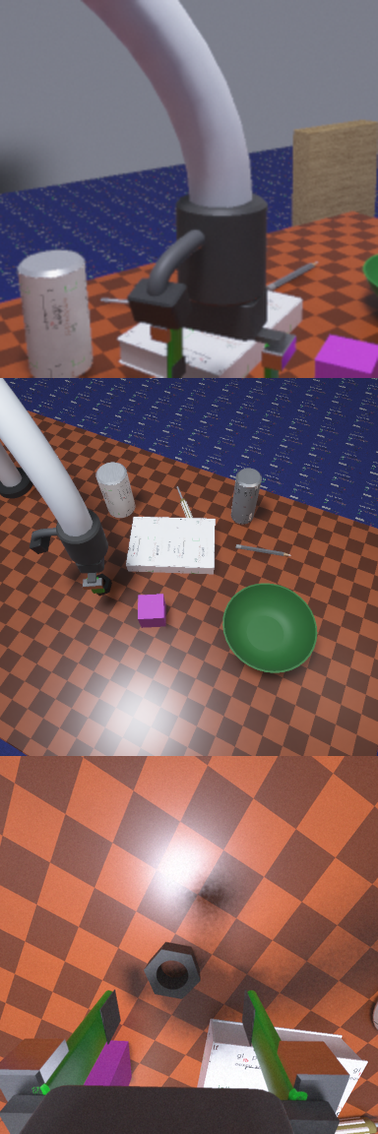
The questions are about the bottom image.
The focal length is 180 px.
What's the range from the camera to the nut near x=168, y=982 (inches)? 6.1 inches
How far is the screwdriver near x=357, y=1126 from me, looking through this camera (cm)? 20.3 centimeters
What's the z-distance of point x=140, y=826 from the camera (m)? 0.130 meters
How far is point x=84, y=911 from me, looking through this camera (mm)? 149 millimeters
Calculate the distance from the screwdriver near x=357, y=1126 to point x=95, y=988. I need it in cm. 31.6 centimeters
